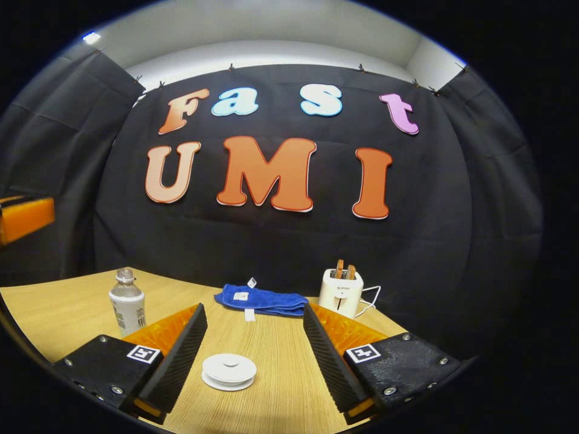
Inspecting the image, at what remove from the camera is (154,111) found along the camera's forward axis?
761 millimetres

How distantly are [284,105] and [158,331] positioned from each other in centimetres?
91.9

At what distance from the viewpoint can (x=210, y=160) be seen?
2.277 ft

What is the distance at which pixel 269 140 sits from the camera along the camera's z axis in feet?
2.288

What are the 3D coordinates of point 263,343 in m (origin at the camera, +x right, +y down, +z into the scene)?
(-0.041, 0.319, 0.339)

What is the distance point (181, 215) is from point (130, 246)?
13.57 inches

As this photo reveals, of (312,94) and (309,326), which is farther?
(312,94)

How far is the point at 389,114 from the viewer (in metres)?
0.682

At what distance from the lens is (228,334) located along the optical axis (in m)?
0.357

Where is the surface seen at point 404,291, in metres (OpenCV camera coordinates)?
(0.464, 0.313, 0.602)

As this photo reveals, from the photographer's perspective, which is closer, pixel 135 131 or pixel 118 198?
pixel 118 198

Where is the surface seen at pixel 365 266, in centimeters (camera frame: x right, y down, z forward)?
(28.6, 20.0, 64.8)

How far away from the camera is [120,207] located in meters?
0.673

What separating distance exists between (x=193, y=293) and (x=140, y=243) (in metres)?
0.378

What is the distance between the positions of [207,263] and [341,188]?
586 mm

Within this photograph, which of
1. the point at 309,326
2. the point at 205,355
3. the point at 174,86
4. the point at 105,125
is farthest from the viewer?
the point at 174,86

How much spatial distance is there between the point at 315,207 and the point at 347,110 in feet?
1.700

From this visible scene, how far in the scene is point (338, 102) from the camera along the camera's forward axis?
28.02 inches

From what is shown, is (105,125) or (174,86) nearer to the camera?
(105,125)

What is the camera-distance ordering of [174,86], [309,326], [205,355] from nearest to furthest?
1. [309,326]
2. [205,355]
3. [174,86]

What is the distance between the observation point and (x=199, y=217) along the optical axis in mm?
669

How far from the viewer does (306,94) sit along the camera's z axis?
0.732 m

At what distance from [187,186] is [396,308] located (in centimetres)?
100.8
